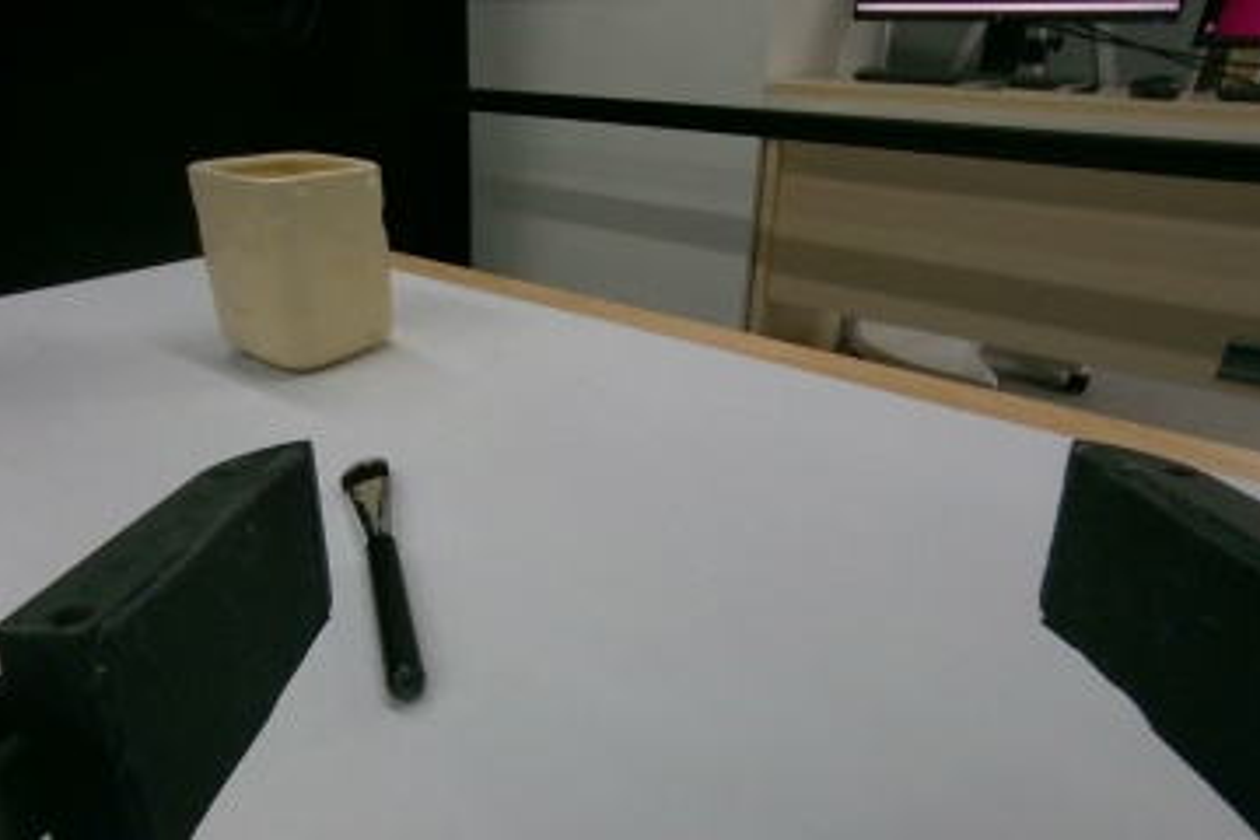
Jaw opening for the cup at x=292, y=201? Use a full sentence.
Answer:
From the image, the width of the cup at x=292, y=201 is estimated at 97 millimetres.
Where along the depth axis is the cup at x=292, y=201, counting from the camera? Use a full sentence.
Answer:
The image puts the cup at x=292, y=201 at a depth of 391 millimetres.
